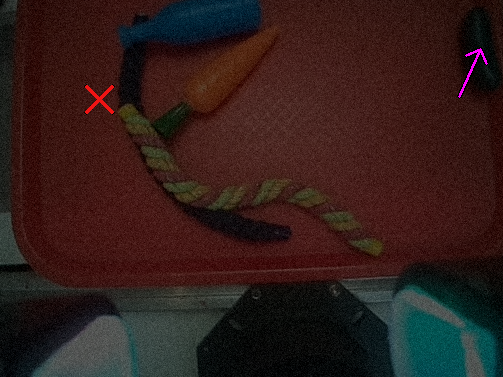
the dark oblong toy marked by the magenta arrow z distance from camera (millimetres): 266
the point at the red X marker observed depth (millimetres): 288
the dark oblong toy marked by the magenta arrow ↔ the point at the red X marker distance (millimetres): 308
